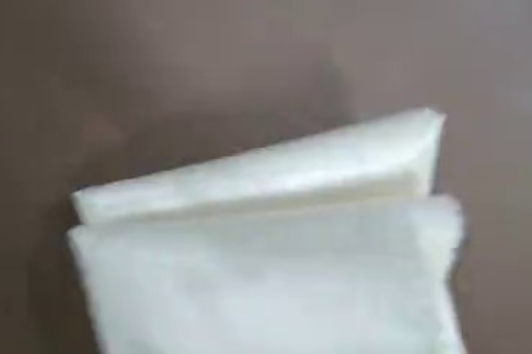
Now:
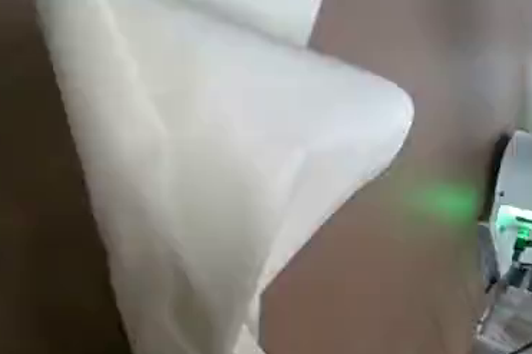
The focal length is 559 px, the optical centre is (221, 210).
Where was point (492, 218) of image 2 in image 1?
out of view
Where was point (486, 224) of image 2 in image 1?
out of view
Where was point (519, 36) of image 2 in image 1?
out of view
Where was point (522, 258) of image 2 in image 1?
out of view
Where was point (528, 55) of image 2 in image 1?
out of view
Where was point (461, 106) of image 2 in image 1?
out of view
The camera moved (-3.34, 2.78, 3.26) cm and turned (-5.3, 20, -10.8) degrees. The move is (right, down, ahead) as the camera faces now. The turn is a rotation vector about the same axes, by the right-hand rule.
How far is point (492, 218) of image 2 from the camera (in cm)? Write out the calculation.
Same point in image 1: out of view, so can't triangulate
Depth ≈ 73.4 cm
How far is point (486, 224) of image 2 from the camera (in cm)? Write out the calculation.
Same point in image 1: out of view, so can't triangulate
Depth ≈ 73.8 cm
